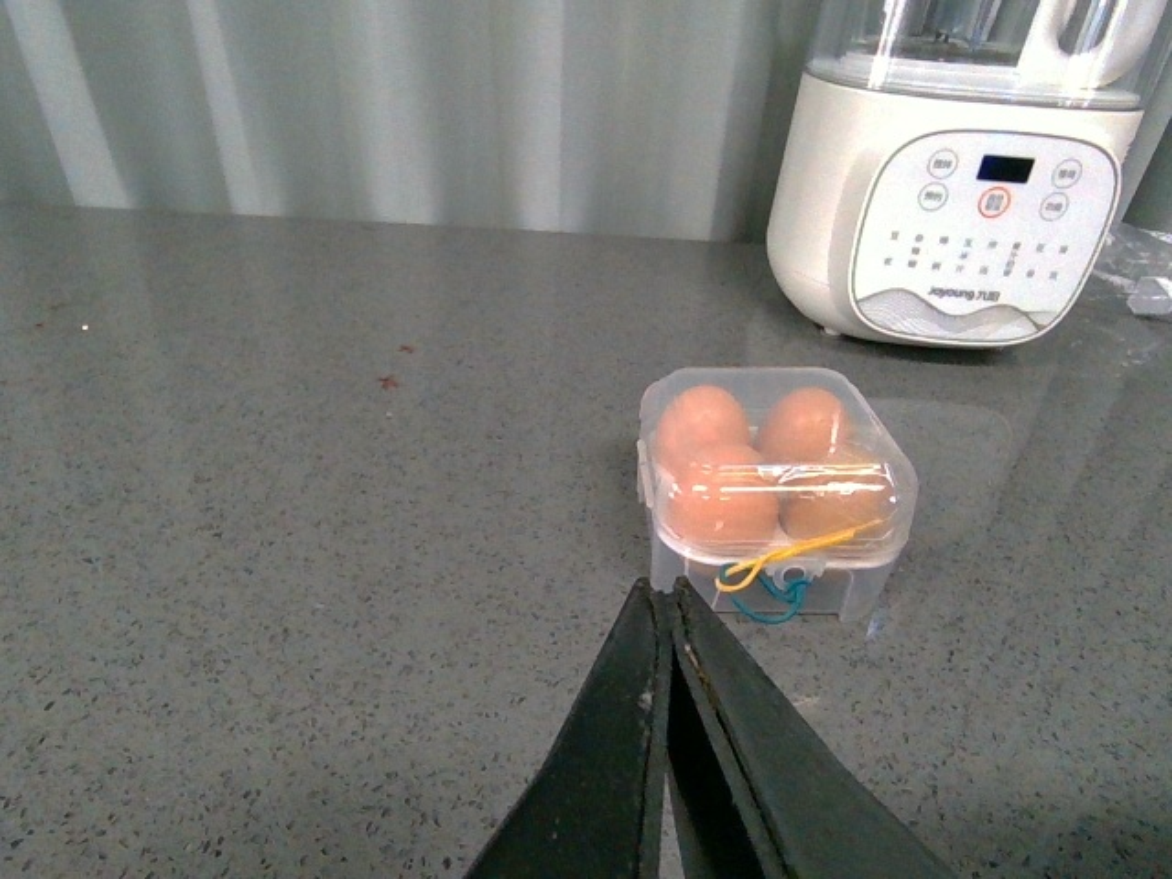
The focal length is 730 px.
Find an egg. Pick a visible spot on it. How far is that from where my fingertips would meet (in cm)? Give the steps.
Where the fingertips would meet: pixel (648, 605), depth: about 10.2 cm
Egg: pixel (722, 504), depth: about 26.7 cm
Forward = object depth - fingertip depth = 26.7 - 10.2 = 16.5 cm
Right of the fingertips: about 4.1 cm
Down from the fingertips: about -0.2 cm
Straight-line distance = sqrt(forward^2 + right^2 + down^2) = sqrt(16.5^2 + 4.1^2 + (-0.2)^2) = 17.0 cm
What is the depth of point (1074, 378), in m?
0.506
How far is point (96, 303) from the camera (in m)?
0.527
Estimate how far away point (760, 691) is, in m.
0.076
